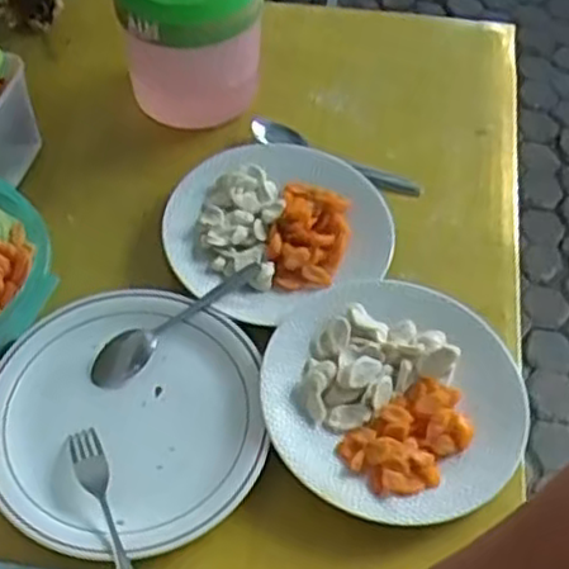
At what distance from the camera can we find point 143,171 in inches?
32.99

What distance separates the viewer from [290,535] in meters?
0.602

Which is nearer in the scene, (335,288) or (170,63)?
(335,288)

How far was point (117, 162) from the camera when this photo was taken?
0.833 metres

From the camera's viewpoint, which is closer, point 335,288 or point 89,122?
point 335,288

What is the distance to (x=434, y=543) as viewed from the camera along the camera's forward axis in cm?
59.9

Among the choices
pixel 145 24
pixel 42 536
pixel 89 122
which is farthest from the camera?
pixel 89 122

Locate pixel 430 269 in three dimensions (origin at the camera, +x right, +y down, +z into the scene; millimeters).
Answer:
(132, -14, 768)

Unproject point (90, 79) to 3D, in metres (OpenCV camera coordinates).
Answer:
(-0.202, -0.214, 0.865)

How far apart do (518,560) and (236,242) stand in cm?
37.5

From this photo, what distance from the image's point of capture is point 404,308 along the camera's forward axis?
0.694 meters

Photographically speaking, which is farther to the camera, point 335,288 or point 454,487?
point 335,288

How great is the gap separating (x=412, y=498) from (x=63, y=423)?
26.7 cm

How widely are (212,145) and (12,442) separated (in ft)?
1.203

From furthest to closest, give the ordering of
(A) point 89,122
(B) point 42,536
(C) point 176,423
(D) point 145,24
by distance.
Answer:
(A) point 89,122, (D) point 145,24, (C) point 176,423, (B) point 42,536

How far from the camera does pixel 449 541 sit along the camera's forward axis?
23.61 inches

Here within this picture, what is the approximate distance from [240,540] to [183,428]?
95 mm

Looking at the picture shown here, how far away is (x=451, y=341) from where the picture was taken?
679 mm

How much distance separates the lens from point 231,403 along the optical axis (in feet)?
2.127

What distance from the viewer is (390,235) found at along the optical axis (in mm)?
784

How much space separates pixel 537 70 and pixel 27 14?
4.816 ft

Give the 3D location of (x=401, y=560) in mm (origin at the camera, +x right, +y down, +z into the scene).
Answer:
(82, 195, 597)

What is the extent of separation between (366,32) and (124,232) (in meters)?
0.345
